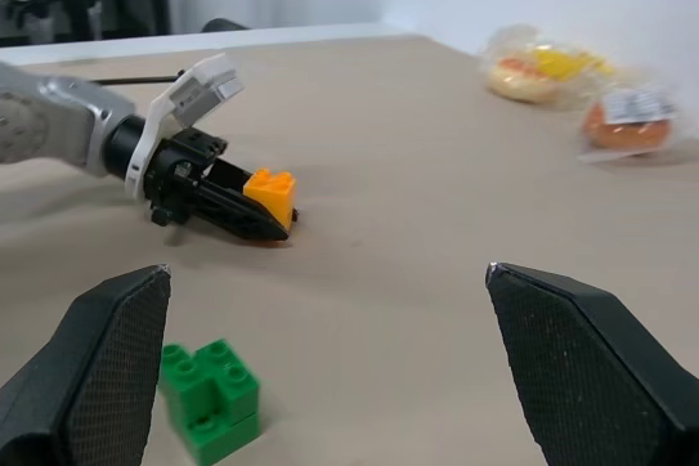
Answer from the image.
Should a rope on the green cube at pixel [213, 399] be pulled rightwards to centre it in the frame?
yes
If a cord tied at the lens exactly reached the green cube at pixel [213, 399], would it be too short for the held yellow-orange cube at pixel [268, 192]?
yes
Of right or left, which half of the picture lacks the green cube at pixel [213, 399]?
right
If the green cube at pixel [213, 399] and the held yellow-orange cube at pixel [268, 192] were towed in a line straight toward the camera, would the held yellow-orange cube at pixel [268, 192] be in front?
no
